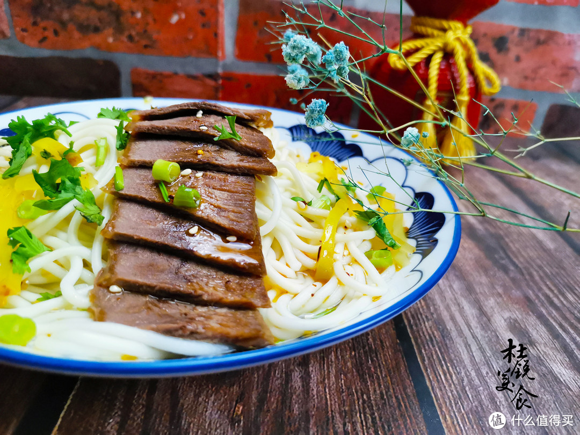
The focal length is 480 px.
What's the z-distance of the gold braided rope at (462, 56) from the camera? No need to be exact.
Estimated at 30 centimetres.
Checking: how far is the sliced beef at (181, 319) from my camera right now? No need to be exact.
16 centimetres.
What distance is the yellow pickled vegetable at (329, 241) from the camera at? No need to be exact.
That's 21 centimetres.
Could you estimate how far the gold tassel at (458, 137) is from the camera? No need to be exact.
It's roughly 31 centimetres from the lens.
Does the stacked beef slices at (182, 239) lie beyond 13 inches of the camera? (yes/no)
No.
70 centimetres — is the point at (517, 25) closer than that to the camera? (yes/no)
Yes.
